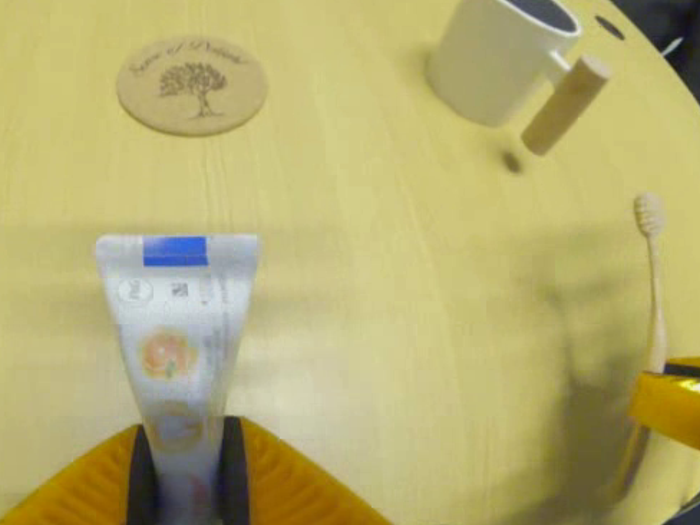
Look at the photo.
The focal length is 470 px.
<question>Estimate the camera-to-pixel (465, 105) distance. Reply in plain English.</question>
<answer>It's 32.2 cm away.</answer>
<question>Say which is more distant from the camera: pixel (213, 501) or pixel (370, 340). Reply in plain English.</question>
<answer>Pixel (370, 340).</answer>
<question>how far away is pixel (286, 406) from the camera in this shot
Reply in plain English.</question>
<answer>I'd estimate 19.6 cm.</answer>
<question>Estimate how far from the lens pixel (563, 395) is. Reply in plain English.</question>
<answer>The depth is 25.4 cm.</answer>
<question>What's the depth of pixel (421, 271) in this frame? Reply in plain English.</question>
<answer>The camera is 25.0 cm from pixel (421, 271).</answer>
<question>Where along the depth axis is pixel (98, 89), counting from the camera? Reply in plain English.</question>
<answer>Approximately 23.6 cm.</answer>
